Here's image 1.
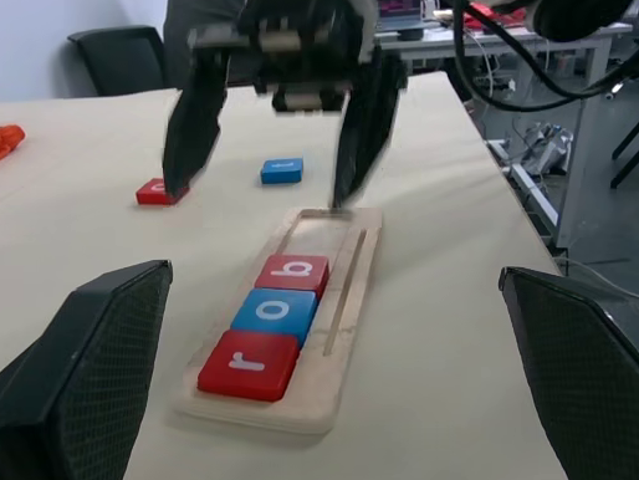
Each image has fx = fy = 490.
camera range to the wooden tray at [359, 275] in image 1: 225 mm
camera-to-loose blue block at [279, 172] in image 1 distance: 356 mm
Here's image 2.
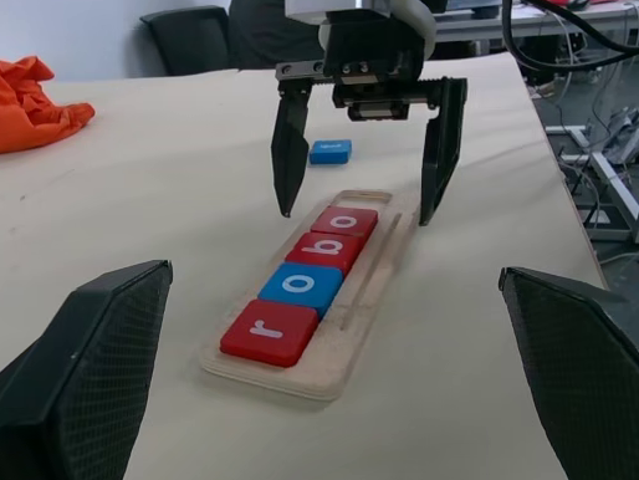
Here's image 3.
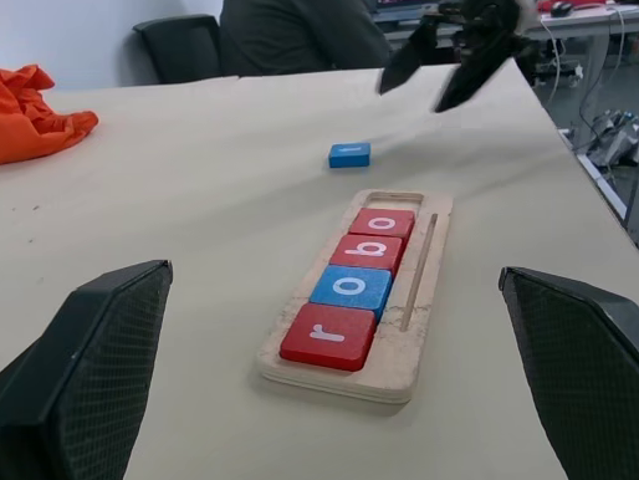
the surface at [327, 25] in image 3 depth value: 1038 mm
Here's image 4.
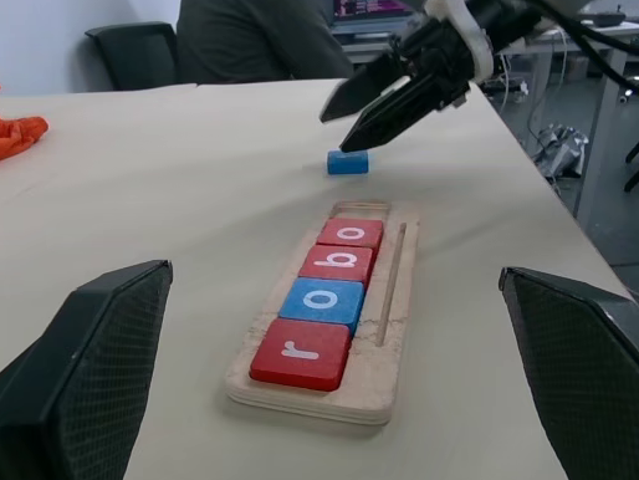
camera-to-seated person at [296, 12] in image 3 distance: 1059 mm
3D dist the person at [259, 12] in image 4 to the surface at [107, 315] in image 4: 1087 mm
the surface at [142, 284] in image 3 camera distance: 84 mm
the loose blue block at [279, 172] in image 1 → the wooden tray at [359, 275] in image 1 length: 154 mm
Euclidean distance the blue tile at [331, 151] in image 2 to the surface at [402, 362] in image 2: 210 mm
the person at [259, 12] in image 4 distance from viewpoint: 1032 mm
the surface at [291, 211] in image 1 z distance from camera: 298 mm
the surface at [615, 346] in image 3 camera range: 68 mm
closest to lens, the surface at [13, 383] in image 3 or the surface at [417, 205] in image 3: the surface at [13, 383] in image 3
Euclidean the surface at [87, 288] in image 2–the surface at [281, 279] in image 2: 140 mm
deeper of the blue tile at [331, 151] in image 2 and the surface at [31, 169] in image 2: the surface at [31, 169] in image 2
